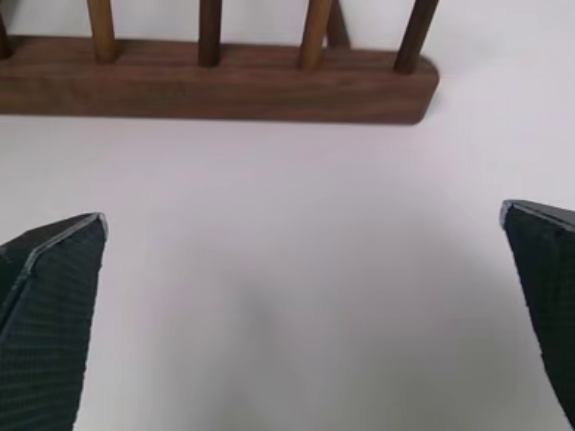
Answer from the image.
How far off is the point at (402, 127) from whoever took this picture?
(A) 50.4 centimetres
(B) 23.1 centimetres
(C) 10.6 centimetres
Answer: B
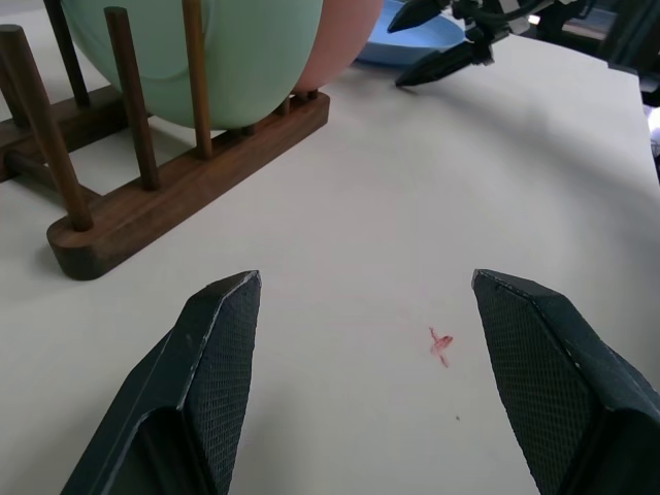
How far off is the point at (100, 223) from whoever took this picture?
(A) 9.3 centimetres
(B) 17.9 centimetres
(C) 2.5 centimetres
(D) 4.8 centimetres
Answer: B
